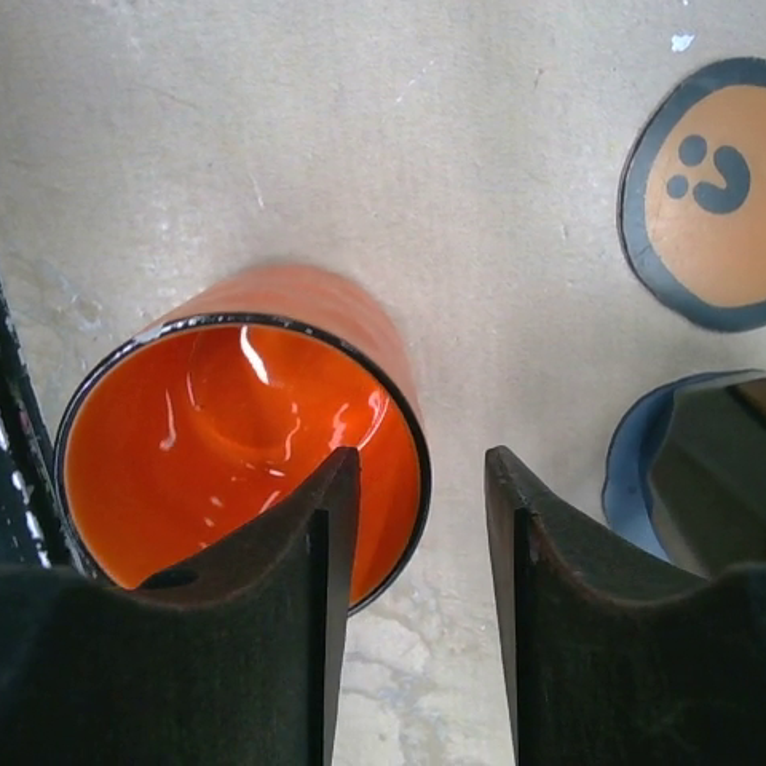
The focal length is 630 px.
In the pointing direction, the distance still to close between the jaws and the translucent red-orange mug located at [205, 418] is 3.5 centimetres.
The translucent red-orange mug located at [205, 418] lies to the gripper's left.
